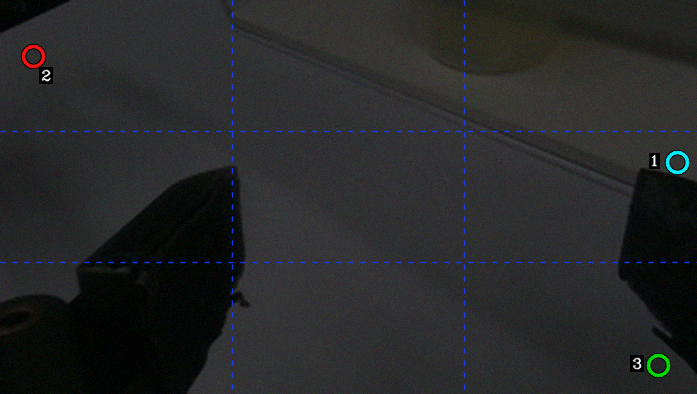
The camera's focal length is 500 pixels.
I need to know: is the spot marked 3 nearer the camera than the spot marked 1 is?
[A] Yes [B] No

A

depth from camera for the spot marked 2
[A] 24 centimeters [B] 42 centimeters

B

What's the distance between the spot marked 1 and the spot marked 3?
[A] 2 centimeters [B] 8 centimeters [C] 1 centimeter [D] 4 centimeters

B

